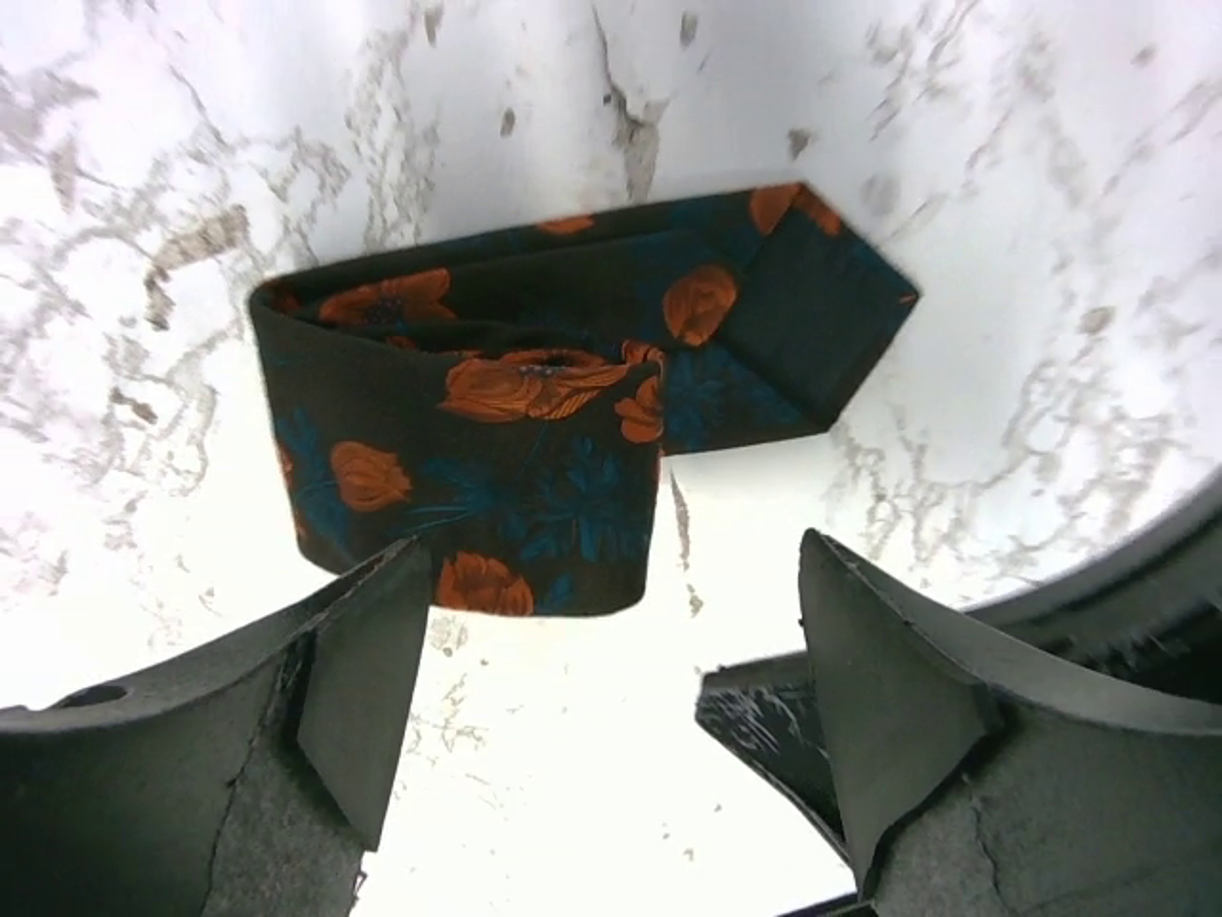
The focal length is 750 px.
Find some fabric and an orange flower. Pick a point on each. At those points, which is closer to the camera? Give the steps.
Fabric: at (482, 396), depth ≈ 15.5 cm
Orange flower: at (697, 300), depth ≈ 21.5 cm
Compare the depths: 15.5 < 21.5
Closer to the camera: fabric
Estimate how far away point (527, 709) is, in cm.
25.8
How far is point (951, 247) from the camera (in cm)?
24.0
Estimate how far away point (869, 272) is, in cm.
23.4
